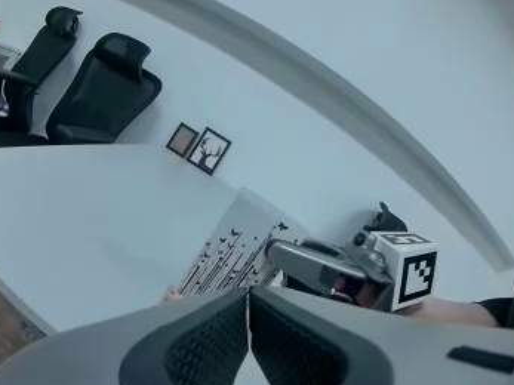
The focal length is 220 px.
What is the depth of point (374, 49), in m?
0.853
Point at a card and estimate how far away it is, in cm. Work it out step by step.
Position in the image: (219, 248)
Edges: (207, 240), (264, 278)
Size in the image = sqrt((264 - 207)^2 + (278 - 240)^2) = 69 px
Real size ≈ 7.5 cm
Distance from the camera = focal length * real size / size in the image = 220 * 7.5 / 69 = 23.9 cm
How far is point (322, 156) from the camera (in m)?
1.085
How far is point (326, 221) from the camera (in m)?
1.133
